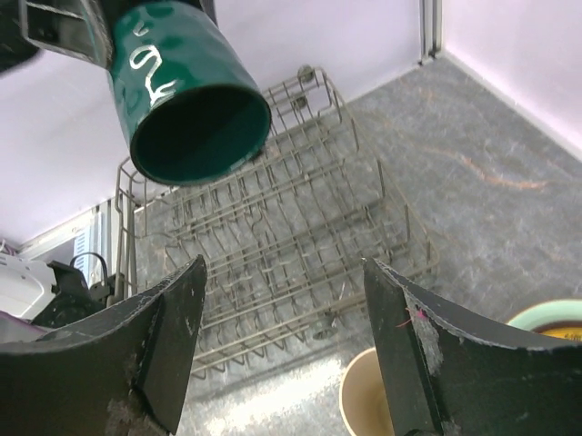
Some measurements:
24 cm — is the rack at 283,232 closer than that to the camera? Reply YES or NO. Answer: NO
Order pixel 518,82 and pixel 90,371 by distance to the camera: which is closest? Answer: pixel 90,371
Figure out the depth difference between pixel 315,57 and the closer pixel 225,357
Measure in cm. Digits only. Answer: 20
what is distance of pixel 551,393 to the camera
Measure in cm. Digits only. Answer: 5
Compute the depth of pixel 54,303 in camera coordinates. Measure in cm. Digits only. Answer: 47
